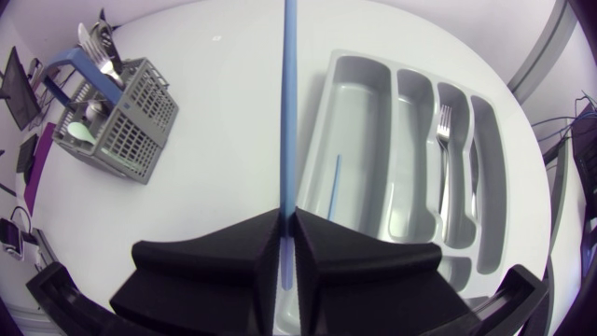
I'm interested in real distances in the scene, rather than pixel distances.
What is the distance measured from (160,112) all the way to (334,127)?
25.5cm

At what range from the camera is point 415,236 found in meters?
0.20

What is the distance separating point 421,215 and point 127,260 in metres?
0.40

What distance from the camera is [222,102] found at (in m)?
0.32

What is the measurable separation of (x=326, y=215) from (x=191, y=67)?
367 mm

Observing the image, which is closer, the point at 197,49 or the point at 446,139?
the point at 446,139

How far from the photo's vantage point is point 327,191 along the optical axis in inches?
9.59

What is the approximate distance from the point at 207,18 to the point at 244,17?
12.4cm

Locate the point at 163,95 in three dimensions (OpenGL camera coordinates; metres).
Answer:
(-0.192, 0.094, -0.272)

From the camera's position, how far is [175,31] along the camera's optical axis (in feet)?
1.49

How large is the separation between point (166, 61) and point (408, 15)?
63.0 centimetres

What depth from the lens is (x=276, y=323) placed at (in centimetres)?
16.2

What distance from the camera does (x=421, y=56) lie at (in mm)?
338

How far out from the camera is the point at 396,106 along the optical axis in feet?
0.73

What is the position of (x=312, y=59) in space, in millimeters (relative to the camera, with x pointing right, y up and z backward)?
(39, 171, -342)

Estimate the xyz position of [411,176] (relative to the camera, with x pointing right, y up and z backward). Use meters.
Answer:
(0.157, -0.025, -0.241)

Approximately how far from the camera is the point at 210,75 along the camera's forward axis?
34.8 cm

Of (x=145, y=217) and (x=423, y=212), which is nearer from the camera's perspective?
(x=423, y=212)

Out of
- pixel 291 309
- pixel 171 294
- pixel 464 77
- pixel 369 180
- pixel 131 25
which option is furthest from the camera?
pixel 131 25

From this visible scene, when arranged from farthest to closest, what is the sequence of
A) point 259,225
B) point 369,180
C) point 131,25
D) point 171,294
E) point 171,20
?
point 131,25 > point 171,20 > point 369,180 > point 259,225 > point 171,294

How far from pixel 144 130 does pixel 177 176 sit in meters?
0.08

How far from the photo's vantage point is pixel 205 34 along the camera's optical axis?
1.378ft

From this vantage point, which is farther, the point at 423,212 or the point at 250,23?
the point at 250,23
